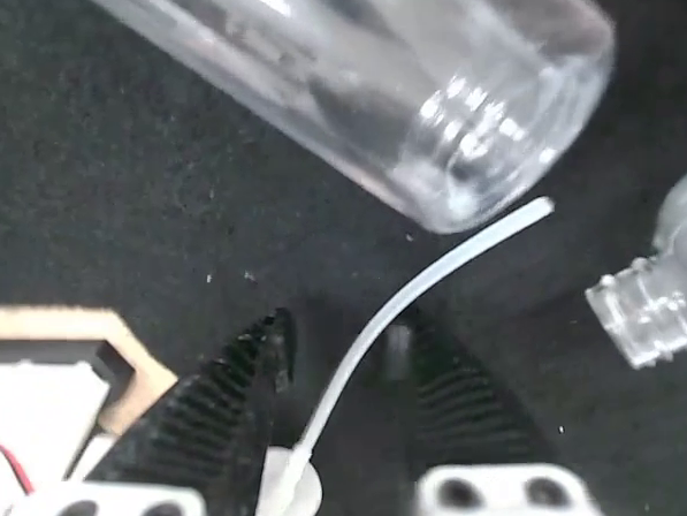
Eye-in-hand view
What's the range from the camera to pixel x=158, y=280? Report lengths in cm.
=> 13.0 centimetres
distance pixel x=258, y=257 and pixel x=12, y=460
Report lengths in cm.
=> 9.8 centimetres
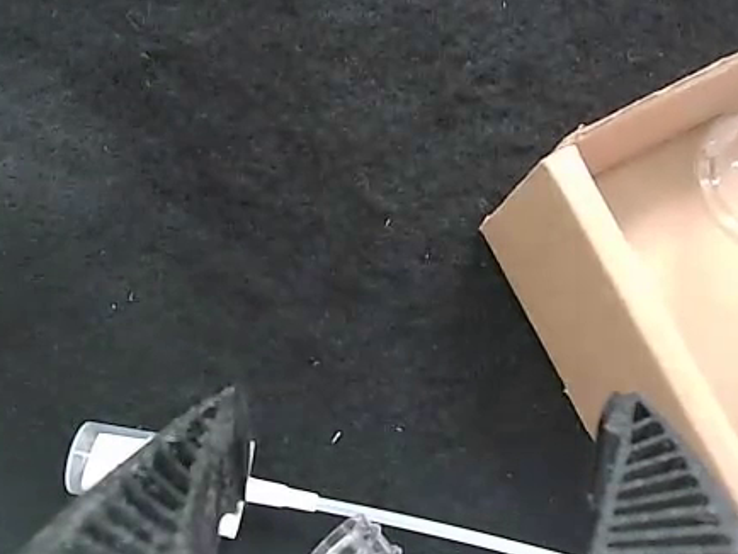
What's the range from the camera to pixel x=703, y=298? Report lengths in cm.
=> 21.8 centimetres
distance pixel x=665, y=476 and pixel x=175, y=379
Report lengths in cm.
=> 12.4 centimetres
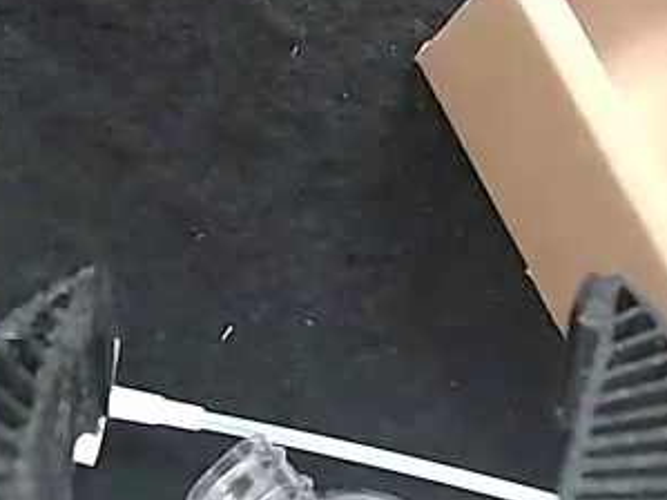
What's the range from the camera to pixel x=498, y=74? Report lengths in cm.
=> 17.6 centimetres
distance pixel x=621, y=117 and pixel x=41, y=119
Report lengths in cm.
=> 10.8 centimetres
